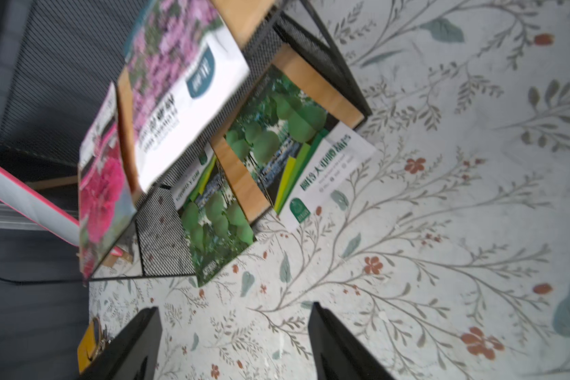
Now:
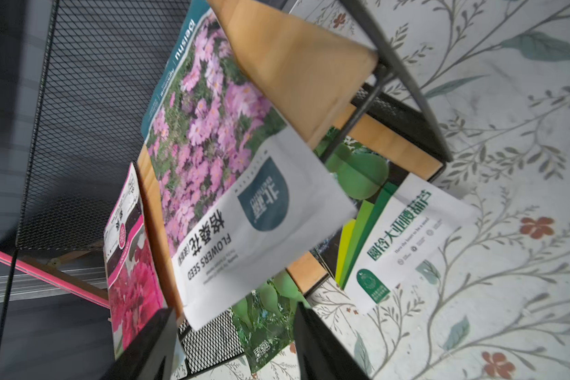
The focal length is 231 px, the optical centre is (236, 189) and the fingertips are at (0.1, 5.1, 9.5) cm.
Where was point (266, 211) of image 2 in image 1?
[201, 84]
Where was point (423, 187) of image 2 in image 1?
[346, 132]
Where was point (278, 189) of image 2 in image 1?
[210, 66]
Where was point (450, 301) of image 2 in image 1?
[351, 223]
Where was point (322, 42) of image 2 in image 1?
out of view
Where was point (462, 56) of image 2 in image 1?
[394, 33]
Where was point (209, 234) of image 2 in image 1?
[162, 112]
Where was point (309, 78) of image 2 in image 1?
out of view
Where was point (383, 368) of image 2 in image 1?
[299, 276]
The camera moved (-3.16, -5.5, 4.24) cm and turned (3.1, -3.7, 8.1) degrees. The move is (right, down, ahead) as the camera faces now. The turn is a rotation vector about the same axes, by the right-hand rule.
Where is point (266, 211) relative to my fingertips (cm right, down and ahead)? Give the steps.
In image 1: (201, 84)
Lens distortion: small, but non-square pixels can throw off triangulation
Estimated depth ≈ 9.7 cm
Right of the camera = (x − centre x) × depth / focal length = (266 − 236) × 9.7 / 231 = 1.3 cm
Down from the camera = (y − centre y) × depth / focal length = (211 − 189) × 9.7 / 231 = 0.9 cm
Offset = (right, down, depth) − fingertips = (1.3, 0.9, 9.7) − (0.1, 5.1, 9.5) = (1.2, -4.2, 0.2) cm
If I closed now, would that point be between the fingertips? no
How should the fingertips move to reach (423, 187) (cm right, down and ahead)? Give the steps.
In image 1: (346, 132)
Lens distortion: small
Without the rotation = (346, 132) rotated by (-3.1, 3.7, -8.1) degrees = (355, 127)
Parallax in x = 355 − 423 = -68 px
Pixels from centre = 355 − 236 = 119 px
Depth = (focal length × move right − pixels from centre × move ahead) / parallax = (231 × (-3.16) − 119 × 4.24) / (-68) = (-729.96 − 504.56) / (-68) = -1234.52 / (-68) = 18.2 cm
Right of the camera = (x − centre x) × depth / focal length = (423 − 236) × 18.2 / 231 = 14.7 cm
Down from the camera = (y − centre y) × depth / focal length = (187 − 189) × 18.2 / 231 = -0.2 cm
Offset = (right, down, depth) − fingertips = (14.7, -0.2, 18.2) − (0.1, 5.1, 9.5) = (14.6, -5.3, 8.7) cm
If I closed now, would that point be between the fingertips? no
